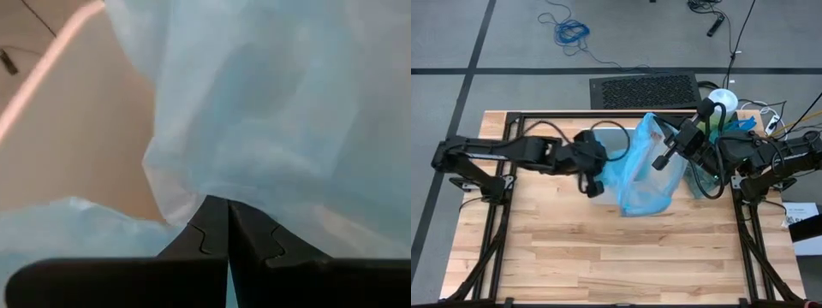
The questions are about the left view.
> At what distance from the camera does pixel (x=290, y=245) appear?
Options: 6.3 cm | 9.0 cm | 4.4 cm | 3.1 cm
6.3 cm
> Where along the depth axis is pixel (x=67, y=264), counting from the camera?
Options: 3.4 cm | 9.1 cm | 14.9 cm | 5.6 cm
3.4 cm
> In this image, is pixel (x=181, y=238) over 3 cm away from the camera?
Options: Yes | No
Yes
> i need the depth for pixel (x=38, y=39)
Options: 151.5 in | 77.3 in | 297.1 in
77.3 in
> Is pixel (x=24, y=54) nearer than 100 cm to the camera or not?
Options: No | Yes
No
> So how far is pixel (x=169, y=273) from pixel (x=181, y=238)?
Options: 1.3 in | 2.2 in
1.3 in
